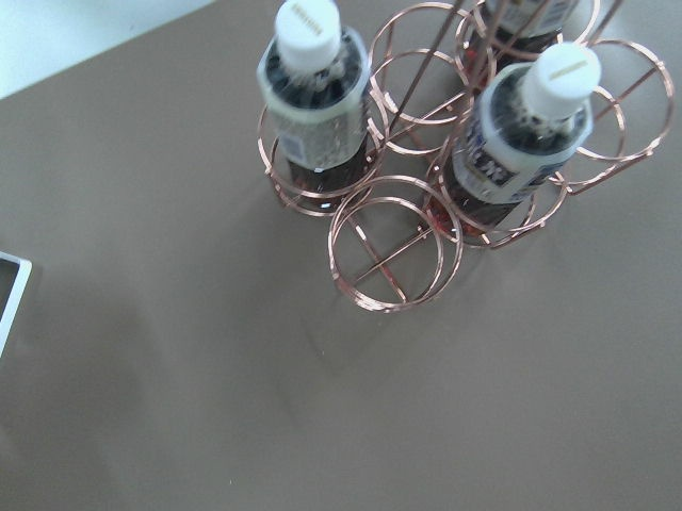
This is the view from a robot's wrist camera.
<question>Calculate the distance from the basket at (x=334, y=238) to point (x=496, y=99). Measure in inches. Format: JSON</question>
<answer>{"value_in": 7.2}</answer>
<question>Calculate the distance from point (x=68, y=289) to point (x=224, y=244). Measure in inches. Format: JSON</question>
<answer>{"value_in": 5.3}</answer>
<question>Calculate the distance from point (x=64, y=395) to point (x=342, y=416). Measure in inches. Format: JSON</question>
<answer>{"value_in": 9.0}</answer>
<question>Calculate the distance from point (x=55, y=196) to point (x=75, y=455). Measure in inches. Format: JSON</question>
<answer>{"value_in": 8.5}</answer>
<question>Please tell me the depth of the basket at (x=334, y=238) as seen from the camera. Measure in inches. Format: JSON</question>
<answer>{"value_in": 16.3}</answer>
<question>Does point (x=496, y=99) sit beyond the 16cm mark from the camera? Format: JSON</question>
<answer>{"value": true}</answer>
